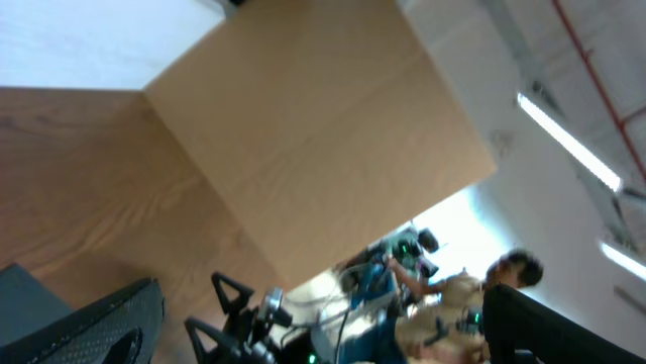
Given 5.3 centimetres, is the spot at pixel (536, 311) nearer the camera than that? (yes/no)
No
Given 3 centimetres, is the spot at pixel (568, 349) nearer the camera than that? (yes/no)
No
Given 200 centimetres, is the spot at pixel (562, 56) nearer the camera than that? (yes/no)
No
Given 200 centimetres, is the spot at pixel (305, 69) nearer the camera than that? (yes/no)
Yes
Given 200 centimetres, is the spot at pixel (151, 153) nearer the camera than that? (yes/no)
Yes
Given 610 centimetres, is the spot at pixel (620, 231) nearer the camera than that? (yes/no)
Yes
